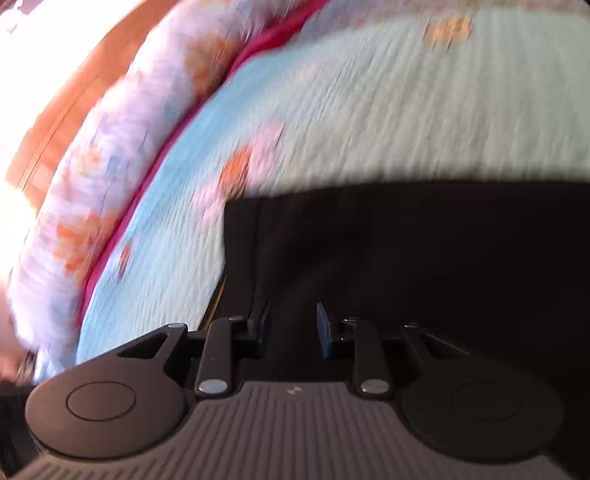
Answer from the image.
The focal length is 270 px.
> What's nearer the camera in this picture, the spot at (429,263) or the spot at (122,44)?
the spot at (429,263)
> What's the straight distance from the spot at (338,252) over to the spot at (381,181)?
6.1 centimetres
> depth of the spot at (114,62)
71.9 centimetres
> Which is at a greater distance from the camera, the spot at (122,329) or the spot at (488,164)?
the spot at (122,329)
